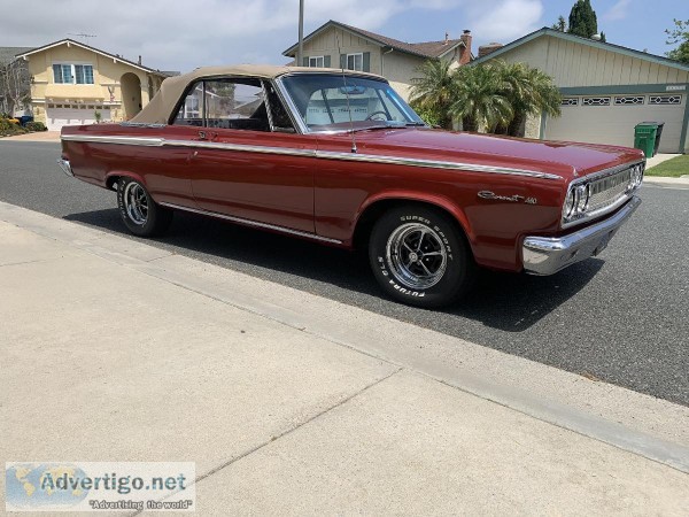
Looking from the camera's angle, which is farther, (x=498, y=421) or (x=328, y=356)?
(x=328, y=356)

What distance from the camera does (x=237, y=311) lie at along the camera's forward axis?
13.4 feet

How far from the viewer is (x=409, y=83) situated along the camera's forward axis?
110ft

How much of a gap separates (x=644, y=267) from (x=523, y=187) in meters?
2.40

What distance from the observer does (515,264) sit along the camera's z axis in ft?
12.3

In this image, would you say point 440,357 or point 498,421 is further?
point 440,357

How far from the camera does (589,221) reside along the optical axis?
3930 mm

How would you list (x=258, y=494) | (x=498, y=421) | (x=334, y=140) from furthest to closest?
(x=334, y=140), (x=498, y=421), (x=258, y=494)

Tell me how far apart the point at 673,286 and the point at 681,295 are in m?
0.24

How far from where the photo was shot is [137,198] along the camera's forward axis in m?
6.41

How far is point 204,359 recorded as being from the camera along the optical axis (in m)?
3.35

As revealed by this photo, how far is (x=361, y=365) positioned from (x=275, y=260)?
99.5 inches

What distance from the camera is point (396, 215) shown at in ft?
13.9

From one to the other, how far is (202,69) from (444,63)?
66.7ft

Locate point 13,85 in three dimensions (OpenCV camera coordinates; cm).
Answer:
(-3201, -1670, 5709)

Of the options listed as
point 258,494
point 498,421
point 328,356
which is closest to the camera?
point 258,494

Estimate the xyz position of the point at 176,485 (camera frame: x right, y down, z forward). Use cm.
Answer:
(-66, 89, 231)

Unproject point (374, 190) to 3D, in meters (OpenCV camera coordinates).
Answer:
(0.22, -0.48, 4.19)

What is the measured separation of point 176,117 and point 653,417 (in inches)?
187

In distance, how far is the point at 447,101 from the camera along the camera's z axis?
23.4 m

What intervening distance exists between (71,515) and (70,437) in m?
0.48

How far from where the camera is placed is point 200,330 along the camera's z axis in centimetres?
375

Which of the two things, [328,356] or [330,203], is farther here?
[330,203]
